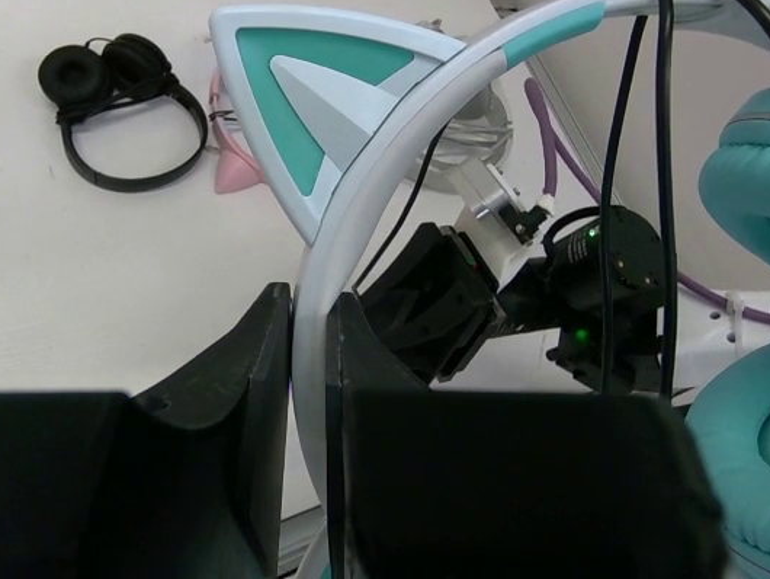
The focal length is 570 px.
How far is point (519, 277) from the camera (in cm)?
40.1
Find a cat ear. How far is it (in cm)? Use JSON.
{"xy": [313, 76], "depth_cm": 11.2}
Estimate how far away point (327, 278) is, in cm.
11.9
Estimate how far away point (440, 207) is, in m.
0.73
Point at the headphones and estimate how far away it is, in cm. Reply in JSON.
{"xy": [87, 83], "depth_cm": 57.5}
